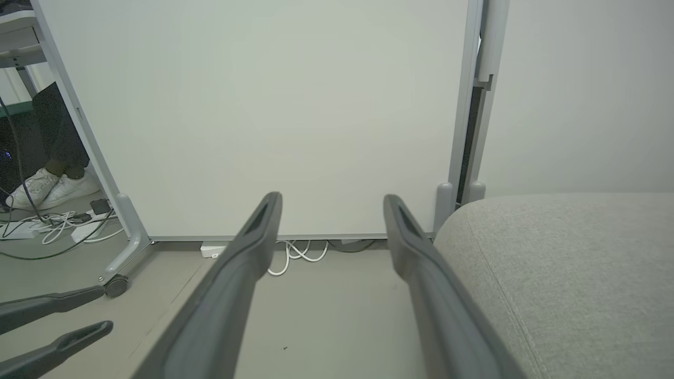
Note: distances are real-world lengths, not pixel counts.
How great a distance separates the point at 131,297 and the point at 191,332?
92.5 cm

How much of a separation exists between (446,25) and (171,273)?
100.2cm

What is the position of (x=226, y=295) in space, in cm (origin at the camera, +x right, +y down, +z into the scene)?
(-2.7, 2.7, 6.5)

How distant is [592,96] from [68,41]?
1.230 m

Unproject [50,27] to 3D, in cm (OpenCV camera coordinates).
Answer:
(-68.6, -39.1, 57.7)

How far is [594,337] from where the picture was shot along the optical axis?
192mm

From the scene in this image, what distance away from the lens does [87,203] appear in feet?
4.311

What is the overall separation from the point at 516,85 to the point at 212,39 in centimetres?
68.1

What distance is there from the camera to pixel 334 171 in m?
0.694

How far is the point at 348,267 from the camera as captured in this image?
78.0cm

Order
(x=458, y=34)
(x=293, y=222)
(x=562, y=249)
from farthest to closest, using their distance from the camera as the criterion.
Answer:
(x=293, y=222), (x=458, y=34), (x=562, y=249)

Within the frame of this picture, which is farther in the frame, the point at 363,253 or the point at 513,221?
the point at 363,253

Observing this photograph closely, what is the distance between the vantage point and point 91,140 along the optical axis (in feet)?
2.340

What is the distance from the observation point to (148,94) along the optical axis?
638mm

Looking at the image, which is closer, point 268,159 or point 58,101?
point 268,159

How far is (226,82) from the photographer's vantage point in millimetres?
609

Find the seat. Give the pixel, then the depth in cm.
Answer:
(558, 273), 25.1 cm

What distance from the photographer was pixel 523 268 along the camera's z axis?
272mm
